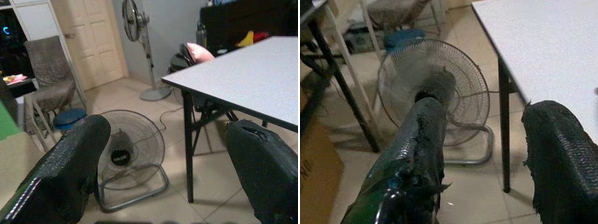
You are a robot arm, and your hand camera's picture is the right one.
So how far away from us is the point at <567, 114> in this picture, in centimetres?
The point at <567, 114> sits about 8.1cm away.
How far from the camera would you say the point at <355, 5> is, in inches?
Somewhere near 46.0in.
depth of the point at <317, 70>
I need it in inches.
33.3in, roughly.
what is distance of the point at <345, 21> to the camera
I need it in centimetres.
103.1cm.
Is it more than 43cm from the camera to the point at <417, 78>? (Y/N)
Y
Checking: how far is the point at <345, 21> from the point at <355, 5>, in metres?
Estimated: 0.181m.
